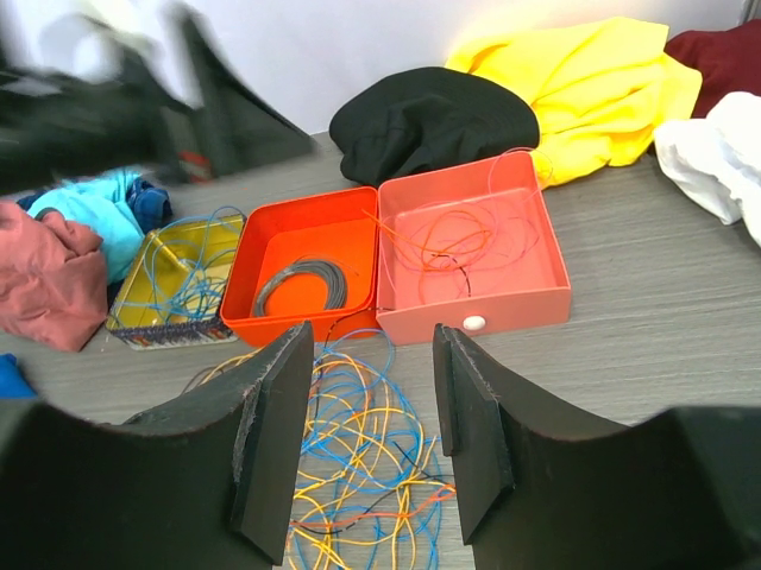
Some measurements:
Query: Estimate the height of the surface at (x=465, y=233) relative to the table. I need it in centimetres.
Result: ~0.0 cm
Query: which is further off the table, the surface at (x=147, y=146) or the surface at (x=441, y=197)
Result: the surface at (x=147, y=146)
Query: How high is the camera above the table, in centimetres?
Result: ~43.8 cm
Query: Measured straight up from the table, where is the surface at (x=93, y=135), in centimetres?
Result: ~32.2 cm
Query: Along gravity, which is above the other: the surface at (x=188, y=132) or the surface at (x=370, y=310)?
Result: the surface at (x=188, y=132)
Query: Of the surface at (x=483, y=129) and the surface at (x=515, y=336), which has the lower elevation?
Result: the surface at (x=515, y=336)
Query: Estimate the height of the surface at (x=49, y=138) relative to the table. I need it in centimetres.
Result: ~33.4 cm
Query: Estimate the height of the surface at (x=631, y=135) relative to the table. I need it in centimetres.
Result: ~4.3 cm
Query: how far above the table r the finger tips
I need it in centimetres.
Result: ~31.2 cm
